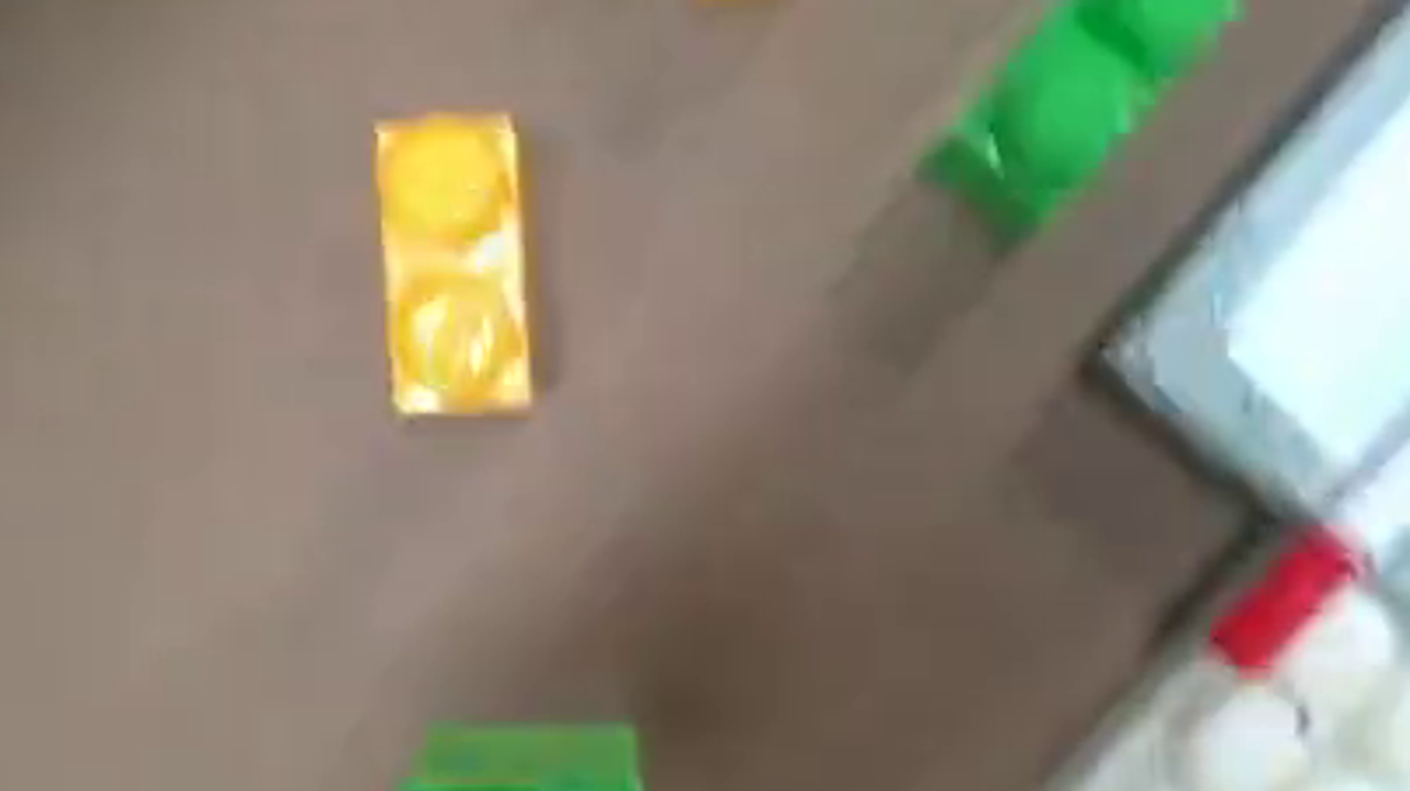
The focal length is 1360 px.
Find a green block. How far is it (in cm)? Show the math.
Position in the image: (1149, 5)
Opposite edges: (1043, 25), (1149, 111)
Apparent span = √((1149 - 1043)² + (111 - 25)²) = 136 px
True span ≈ 2.9 cm
Distance from the camera = focal length · true span / apparent span = 1360 · 2.9 / 136 = 29.0 cm
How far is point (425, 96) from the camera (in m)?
0.331
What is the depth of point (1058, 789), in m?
0.345
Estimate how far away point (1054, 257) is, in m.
0.335
